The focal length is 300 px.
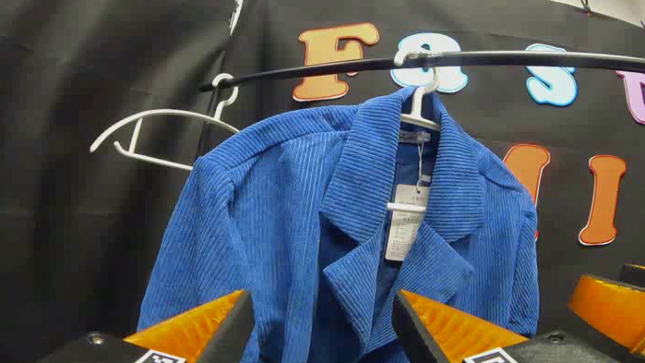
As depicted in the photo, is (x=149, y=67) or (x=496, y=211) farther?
(x=149, y=67)

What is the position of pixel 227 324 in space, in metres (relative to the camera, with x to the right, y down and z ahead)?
(-0.042, 0.074, 0.113)

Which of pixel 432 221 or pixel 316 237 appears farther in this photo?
pixel 432 221

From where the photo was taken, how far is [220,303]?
0.435ft

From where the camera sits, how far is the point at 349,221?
0.780 feet

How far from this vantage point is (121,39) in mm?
554

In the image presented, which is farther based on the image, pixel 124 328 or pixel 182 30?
pixel 182 30

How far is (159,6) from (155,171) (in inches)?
22.84

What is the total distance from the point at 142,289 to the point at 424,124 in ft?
3.01

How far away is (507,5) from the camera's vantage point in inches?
28.19

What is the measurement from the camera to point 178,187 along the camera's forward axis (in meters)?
0.90

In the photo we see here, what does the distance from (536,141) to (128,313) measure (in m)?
1.30

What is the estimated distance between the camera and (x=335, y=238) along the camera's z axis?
0.24 meters

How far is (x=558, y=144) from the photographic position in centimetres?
62.5

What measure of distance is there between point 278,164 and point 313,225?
2.60 inches

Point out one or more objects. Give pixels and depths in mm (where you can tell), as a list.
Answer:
- white hanger (416,108)
- paper tag (405,225): 304 mm
- blue corduroy jacket (312,248): 231 mm
- black rail (569,60): 194 mm

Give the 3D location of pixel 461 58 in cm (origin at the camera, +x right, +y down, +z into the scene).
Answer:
(15.4, -14.9, 27.1)

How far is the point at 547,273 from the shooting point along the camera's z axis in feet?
1.99
